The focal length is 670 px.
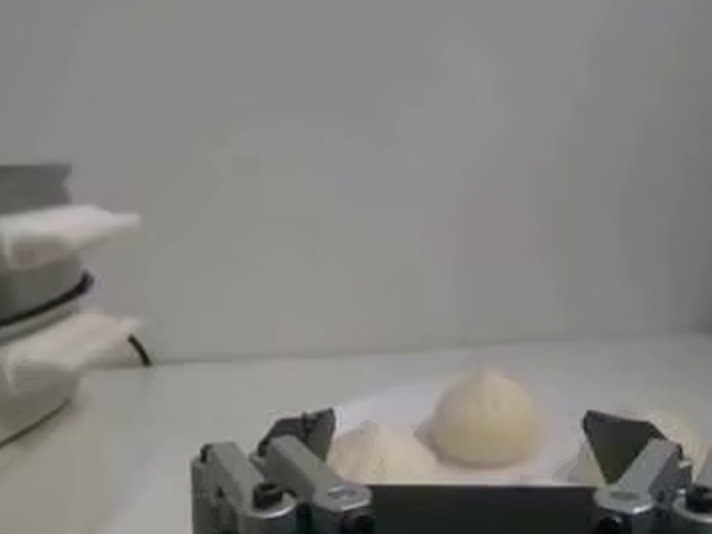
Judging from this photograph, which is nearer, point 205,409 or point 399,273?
point 205,409

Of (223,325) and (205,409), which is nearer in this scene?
(205,409)

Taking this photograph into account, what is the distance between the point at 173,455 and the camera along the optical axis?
0.519 m

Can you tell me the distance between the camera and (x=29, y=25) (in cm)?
65.3

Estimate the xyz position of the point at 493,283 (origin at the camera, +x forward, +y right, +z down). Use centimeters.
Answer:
(67.2, 14.2, 1.7)

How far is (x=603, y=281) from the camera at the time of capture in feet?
2.184

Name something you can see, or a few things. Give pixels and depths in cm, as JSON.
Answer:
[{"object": "baozi", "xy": [485, 419], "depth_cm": 43.7}]

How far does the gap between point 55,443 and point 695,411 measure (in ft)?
1.474

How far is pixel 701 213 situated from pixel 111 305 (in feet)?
2.003

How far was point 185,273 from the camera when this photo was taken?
27.30 inches

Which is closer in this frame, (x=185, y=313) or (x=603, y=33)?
(x=603, y=33)

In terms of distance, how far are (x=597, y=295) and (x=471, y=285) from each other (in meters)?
0.133

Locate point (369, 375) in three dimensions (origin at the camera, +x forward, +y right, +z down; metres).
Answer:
(0.648, 0.014, 0.105)

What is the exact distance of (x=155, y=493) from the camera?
1.541 feet

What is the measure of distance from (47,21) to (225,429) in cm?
41.3

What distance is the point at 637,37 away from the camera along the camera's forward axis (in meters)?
0.610

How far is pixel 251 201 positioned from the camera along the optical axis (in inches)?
26.44

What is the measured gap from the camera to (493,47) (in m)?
0.622
